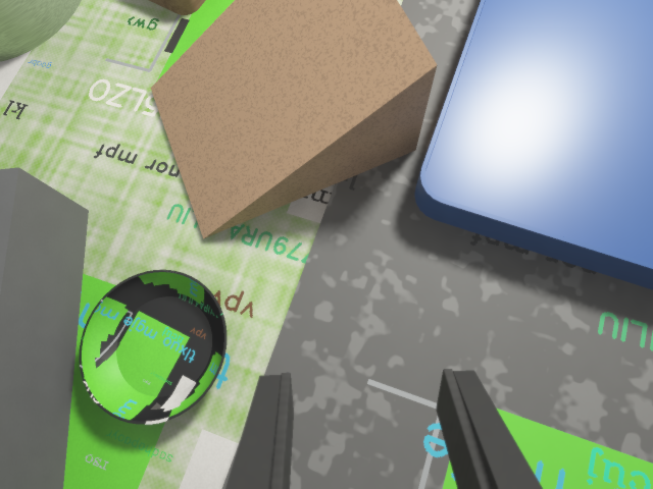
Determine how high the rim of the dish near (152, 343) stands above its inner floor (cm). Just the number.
1.1
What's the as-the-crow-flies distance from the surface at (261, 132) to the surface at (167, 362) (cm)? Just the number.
10.2
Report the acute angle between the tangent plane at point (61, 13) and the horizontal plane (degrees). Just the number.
80
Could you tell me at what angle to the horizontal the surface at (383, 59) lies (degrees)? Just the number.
29
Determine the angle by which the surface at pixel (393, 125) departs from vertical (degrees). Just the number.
0
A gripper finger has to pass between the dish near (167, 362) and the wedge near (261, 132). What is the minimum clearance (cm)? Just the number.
2.1
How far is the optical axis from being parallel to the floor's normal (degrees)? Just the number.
17
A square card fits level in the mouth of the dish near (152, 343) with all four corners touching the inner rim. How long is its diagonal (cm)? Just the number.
5.7
